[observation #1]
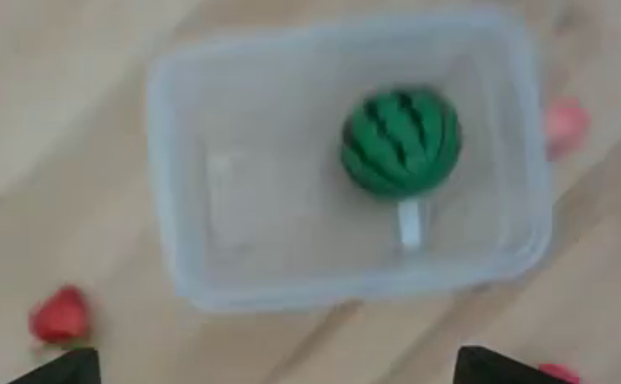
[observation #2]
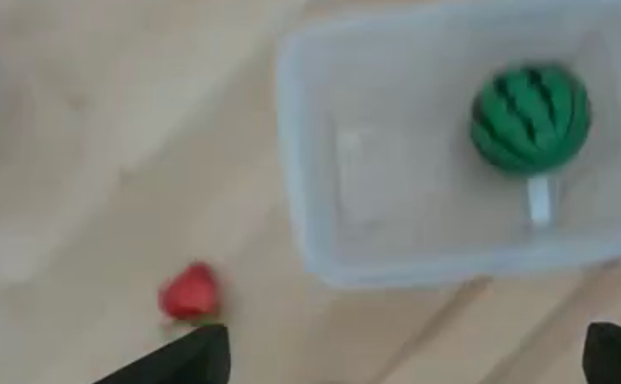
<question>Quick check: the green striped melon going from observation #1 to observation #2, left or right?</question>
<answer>right</answer>
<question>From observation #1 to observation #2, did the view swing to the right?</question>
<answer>no</answer>
